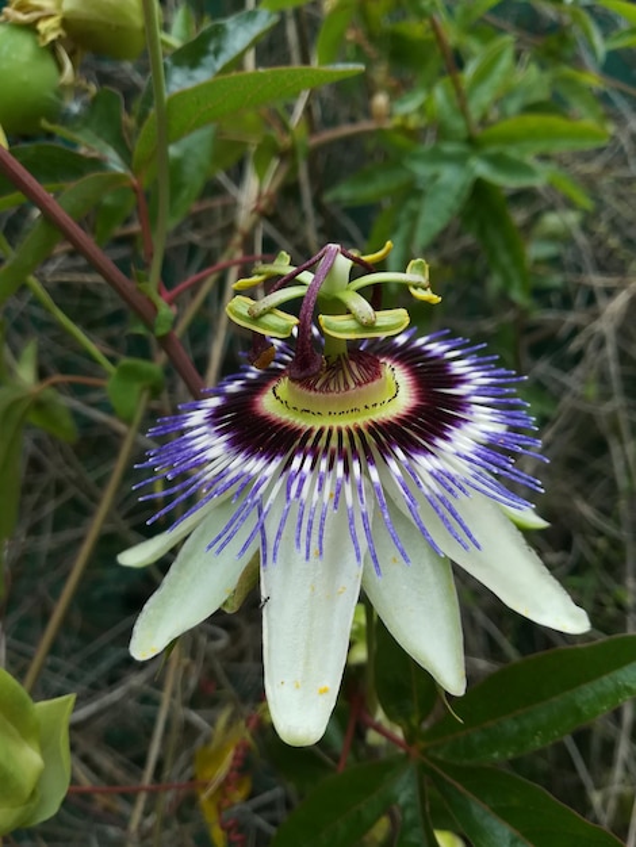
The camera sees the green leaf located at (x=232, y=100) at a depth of 21.4 centimetres.
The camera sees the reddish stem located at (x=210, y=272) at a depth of 24.2 centimetres.
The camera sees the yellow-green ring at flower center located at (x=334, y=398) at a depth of 21.5 centimetres.
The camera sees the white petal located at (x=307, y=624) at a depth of 18.8 centimetres.
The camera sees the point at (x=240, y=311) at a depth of 20.2 centimetres.
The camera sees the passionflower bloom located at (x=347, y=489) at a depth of 19.9 centimetres.
